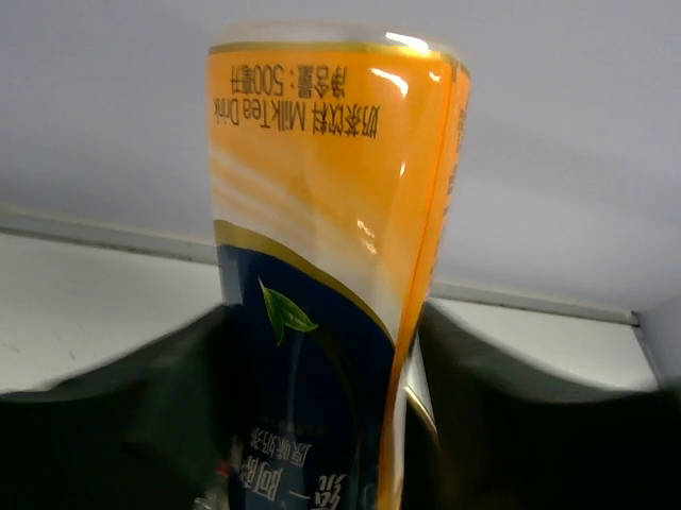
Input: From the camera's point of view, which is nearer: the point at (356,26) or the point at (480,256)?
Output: the point at (356,26)
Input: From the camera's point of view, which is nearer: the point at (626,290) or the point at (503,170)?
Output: the point at (503,170)
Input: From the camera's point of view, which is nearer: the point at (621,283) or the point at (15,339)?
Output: the point at (15,339)
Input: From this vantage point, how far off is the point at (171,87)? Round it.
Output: 38 cm
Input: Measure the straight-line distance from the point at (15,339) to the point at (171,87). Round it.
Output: 30 cm
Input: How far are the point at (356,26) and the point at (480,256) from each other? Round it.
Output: 41 cm
